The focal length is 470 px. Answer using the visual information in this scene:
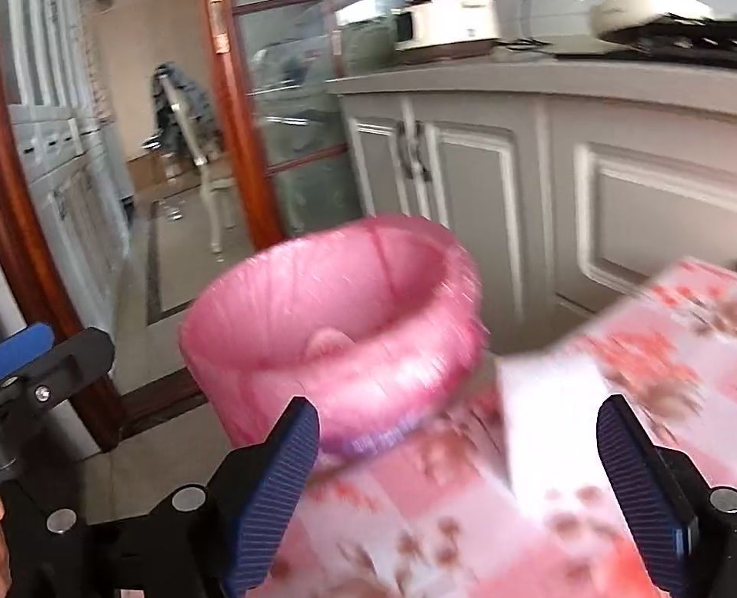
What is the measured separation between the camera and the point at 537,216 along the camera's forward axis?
696 mm

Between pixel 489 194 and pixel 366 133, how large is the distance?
0.484m

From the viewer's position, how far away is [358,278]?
500 mm

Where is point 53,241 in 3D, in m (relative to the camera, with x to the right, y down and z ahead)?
(-1.141, -0.188, 1.417)

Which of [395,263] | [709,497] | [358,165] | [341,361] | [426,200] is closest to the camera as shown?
[709,497]

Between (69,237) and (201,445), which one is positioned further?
(69,237)

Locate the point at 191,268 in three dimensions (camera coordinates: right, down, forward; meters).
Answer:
(-1.007, -0.162, 2.550)

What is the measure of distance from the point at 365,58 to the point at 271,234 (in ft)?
2.086

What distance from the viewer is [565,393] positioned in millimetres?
249

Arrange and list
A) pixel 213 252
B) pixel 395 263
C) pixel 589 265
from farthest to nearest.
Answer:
1. pixel 213 252
2. pixel 589 265
3. pixel 395 263

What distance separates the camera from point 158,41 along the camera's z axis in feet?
14.827

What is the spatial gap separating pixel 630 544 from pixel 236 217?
2963 millimetres

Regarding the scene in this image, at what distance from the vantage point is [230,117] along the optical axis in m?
1.233

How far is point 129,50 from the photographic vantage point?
4.397 m

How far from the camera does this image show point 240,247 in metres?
2.626

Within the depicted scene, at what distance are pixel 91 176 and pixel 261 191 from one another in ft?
5.746

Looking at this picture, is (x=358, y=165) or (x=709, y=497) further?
(x=358, y=165)

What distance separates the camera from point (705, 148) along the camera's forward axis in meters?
0.382

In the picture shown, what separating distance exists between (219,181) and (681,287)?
244.0cm

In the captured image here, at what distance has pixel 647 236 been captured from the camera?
0.509m

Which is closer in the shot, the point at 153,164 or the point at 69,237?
the point at 69,237

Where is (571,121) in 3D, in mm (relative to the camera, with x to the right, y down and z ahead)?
(258, -233, 548)

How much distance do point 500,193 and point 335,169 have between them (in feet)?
2.768
